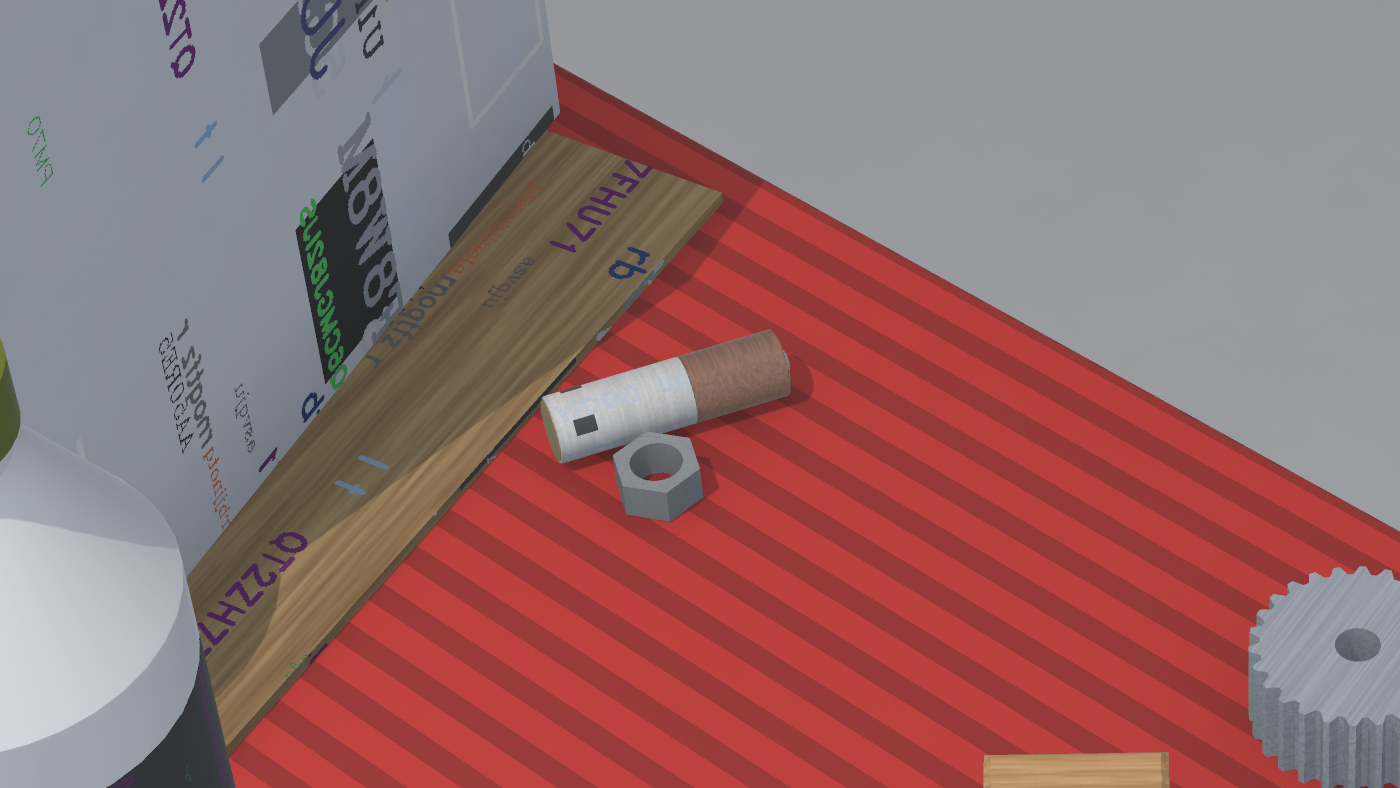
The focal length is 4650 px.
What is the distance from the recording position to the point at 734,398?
95.1cm

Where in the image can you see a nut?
(653, 461)

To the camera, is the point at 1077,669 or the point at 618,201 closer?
the point at 1077,669

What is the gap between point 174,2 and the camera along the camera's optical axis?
869 mm

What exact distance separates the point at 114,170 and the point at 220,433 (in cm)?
8.2

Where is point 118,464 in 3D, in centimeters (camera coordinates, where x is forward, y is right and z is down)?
(89.7, -11.2, 1.4)

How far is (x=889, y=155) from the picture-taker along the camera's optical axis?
2167 mm

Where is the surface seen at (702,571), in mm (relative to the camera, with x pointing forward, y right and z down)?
(928, 1, 35)

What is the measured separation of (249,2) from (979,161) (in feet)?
4.213

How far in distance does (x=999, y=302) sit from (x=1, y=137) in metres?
1.286

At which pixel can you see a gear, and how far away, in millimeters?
(1330, 679), 867 millimeters

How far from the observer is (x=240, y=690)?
35.87 inches

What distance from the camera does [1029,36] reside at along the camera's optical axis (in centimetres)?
222.1

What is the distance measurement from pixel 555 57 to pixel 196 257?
4.411 feet

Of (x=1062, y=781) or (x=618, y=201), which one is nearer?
(x=1062, y=781)

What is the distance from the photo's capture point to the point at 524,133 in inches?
39.96

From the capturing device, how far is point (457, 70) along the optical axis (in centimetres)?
97.8

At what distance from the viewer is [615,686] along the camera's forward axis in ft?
2.976

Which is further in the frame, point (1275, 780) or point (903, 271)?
point (903, 271)
